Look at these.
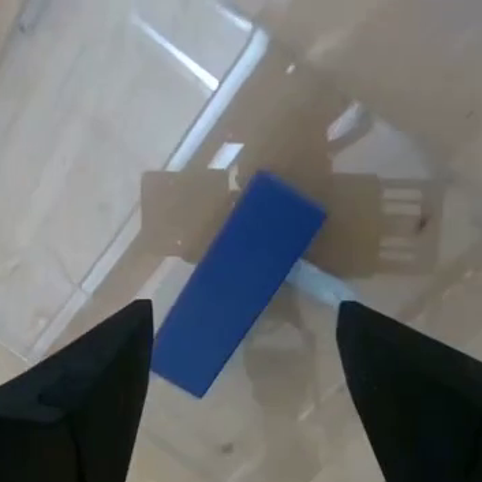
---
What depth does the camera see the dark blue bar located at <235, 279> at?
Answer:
13.2 centimeters
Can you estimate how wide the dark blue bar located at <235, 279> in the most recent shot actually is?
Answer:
2.4 centimeters
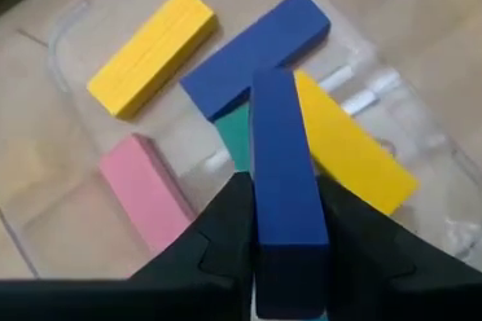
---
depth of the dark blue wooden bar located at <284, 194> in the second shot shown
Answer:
8.8 centimeters
